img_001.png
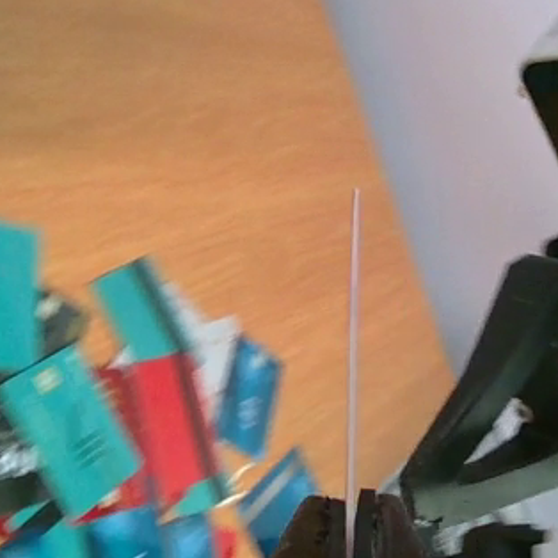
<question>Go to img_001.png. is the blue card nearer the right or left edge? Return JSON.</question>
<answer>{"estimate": "left"}</answer>
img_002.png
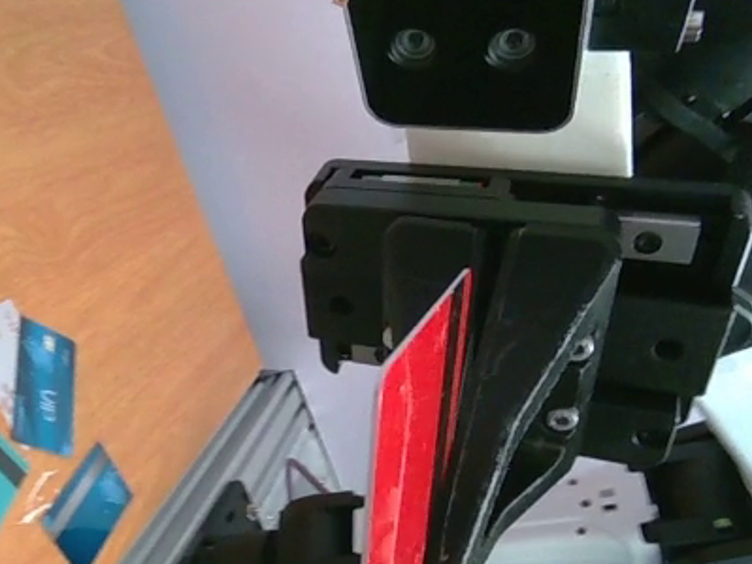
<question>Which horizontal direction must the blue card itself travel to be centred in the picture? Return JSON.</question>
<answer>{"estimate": "right"}</answer>
